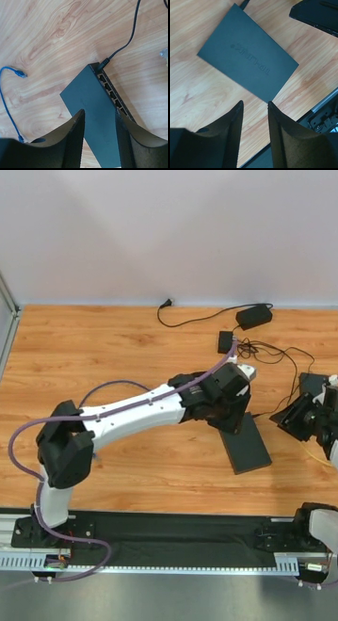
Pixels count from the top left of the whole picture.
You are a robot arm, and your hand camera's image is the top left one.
**Is the switch at (95, 115) inside 4 centimeters of the manipulator's finger tips? Return a boolean.**
false

**Is the black plug at (103, 64) inside 20 centimeters of the manipulator's finger tips? Return a boolean.**
true

